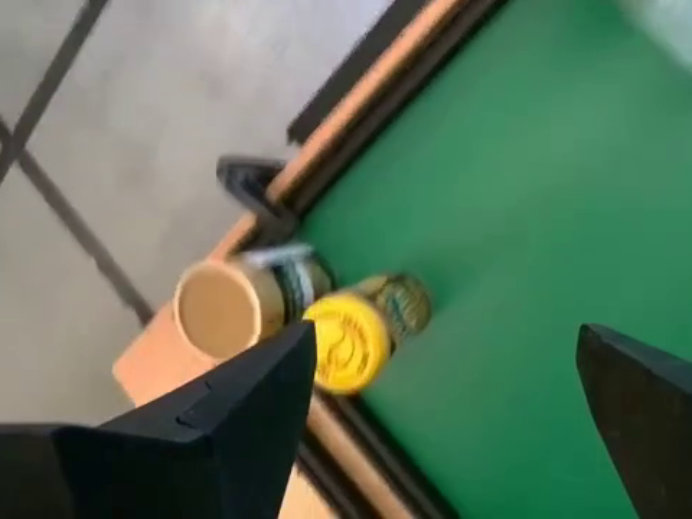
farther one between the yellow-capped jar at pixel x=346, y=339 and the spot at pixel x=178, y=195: The spot at pixel x=178, y=195.
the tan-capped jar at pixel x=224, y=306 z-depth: 258 mm.
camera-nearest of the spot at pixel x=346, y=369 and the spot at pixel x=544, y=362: The spot at pixel x=346, y=369.
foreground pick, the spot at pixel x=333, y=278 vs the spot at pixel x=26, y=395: The spot at pixel x=333, y=278.
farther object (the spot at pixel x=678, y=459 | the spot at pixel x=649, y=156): The spot at pixel x=649, y=156.
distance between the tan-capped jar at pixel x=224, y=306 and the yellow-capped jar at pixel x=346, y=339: 71 mm.
